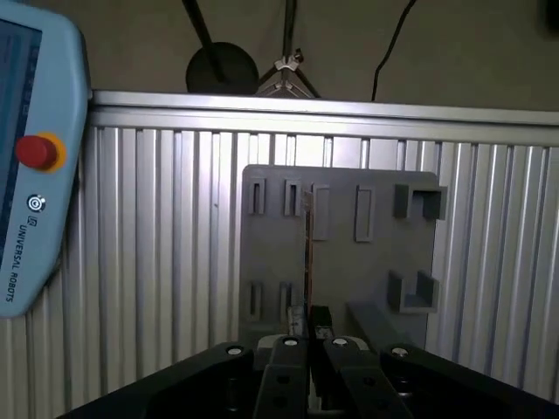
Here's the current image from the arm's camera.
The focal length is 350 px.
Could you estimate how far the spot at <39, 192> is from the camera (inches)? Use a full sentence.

From where the picture was taken, the spot at <39, 192> is about 12.6 in away.

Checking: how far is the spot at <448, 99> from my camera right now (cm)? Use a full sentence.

Measured from the camera, the spot at <448, 99> is 122.6 cm away.

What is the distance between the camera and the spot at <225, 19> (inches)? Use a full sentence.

The spot at <225, 19> lies at roughly 45.8 in from the camera.

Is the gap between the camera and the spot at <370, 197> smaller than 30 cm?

no

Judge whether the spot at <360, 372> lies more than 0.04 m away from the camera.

yes

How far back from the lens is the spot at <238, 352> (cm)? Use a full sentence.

Looking through the camera, the spot at <238, 352> is about 11.0 cm away.

